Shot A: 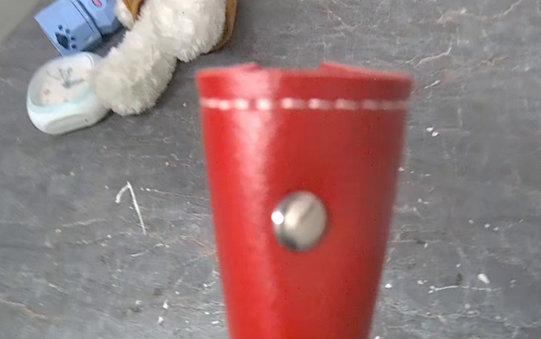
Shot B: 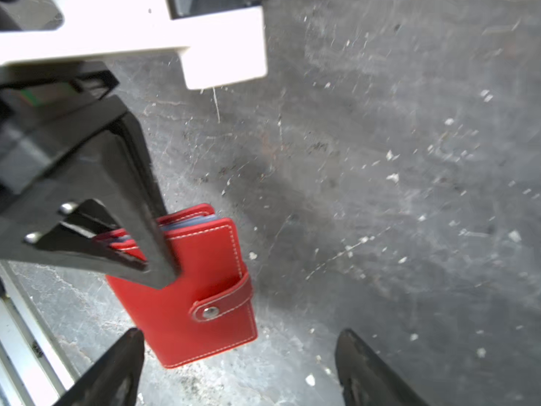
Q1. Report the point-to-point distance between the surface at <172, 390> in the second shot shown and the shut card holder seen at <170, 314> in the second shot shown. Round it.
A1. Straight line: 13 cm.

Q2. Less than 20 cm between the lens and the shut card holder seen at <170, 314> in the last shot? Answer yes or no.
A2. Yes

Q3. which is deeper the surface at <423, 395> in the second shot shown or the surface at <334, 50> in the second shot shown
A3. The surface at <334, 50> in the second shot shown is more distant.

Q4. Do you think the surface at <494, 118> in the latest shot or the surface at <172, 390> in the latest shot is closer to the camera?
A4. The surface at <172, 390> in the latest shot, it seems.

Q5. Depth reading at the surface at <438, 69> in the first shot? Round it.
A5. 46 cm or so.

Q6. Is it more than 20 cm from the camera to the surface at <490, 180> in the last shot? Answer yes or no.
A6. Yes

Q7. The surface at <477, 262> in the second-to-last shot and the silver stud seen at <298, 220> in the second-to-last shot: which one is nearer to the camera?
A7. The silver stud seen at <298, 220> in the second-to-last shot, it seems.

